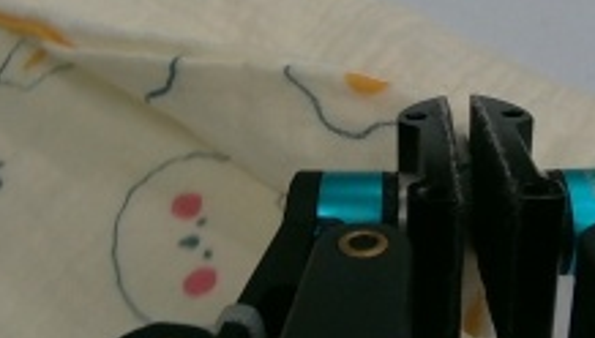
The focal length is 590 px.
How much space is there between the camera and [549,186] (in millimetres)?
75

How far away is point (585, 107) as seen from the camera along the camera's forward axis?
163 mm

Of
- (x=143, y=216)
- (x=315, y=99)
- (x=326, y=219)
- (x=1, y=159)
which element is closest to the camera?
(x=326, y=219)

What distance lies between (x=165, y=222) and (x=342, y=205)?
9.1cm

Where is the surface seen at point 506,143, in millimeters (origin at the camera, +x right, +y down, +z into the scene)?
(31, -4, 85)

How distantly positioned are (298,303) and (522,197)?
3.2 centimetres

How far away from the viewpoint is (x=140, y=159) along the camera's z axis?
17.9 cm

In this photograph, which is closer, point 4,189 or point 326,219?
point 326,219

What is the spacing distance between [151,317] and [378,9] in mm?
118

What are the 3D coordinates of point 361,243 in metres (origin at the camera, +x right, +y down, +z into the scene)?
(0.008, 0.009, 0.073)

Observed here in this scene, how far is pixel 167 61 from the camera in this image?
0.567ft

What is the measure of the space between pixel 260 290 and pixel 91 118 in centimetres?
13.3

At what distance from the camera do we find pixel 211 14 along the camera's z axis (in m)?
0.20

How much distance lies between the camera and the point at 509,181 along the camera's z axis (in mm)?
77

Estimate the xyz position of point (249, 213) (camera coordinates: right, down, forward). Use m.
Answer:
(-0.012, 0.012, 0.162)

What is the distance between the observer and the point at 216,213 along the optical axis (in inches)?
6.46

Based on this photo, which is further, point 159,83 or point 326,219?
point 159,83

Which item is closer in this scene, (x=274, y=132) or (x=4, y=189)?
(x=274, y=132)

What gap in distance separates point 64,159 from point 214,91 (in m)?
0.05

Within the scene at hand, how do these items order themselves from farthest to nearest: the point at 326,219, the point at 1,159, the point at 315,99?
the point at 1,159
the point at 315,99
the point at 326,219

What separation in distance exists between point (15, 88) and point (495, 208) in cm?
17.1

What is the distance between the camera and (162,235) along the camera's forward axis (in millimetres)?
162

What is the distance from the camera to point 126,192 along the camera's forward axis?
174 millimetres
